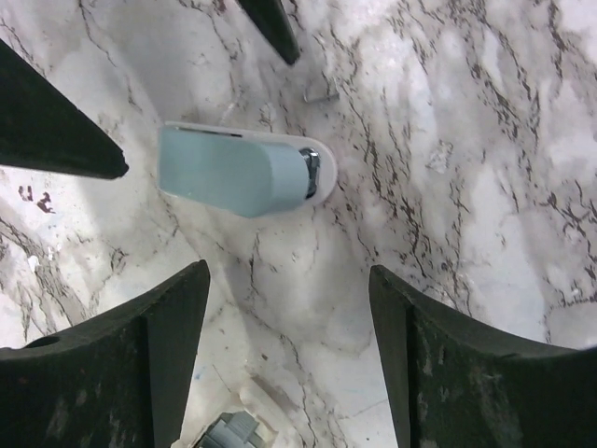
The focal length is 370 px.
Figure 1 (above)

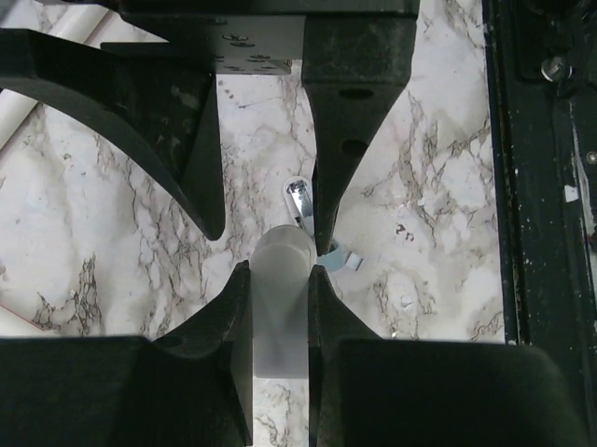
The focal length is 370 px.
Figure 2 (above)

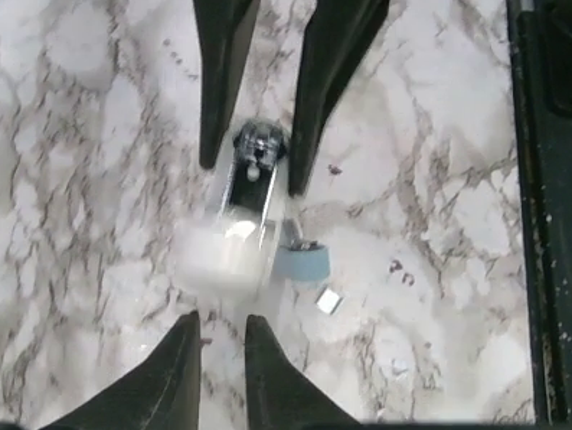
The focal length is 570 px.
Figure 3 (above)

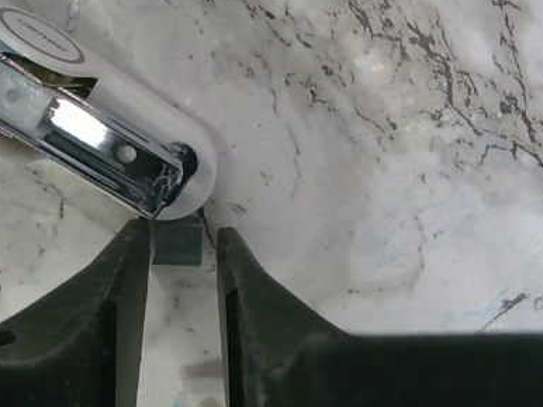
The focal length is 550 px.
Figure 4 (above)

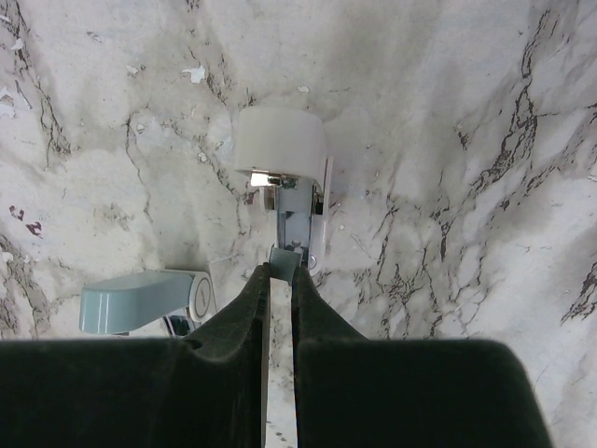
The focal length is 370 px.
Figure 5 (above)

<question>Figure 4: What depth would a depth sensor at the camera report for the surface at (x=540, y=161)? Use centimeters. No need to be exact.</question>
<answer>Close to 15 cm.</answer>
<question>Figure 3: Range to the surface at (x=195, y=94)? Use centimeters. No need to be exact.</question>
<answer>Its depth is about 41 cm.</answer>
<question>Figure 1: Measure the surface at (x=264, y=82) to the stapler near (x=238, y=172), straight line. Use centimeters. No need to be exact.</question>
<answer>roughly 6 cm</answer>
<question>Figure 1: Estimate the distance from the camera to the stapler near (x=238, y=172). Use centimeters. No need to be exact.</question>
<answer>That's 10 cm.</answer>
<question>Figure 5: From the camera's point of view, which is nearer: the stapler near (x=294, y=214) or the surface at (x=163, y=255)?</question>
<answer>the stapler near (x=294, y=214)</answer>
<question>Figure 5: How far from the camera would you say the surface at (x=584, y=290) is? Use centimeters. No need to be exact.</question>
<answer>Maybe 17 cm.</answer>
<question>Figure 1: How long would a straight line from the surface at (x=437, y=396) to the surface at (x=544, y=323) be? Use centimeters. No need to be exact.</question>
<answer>Roughly 10 cm.</answer>
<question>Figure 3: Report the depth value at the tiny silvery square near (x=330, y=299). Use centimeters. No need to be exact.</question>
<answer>Estimated at 36 cm.</answer>
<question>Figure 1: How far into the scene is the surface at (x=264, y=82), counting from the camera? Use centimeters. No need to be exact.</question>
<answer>About 14 cm from the camera.</answer>
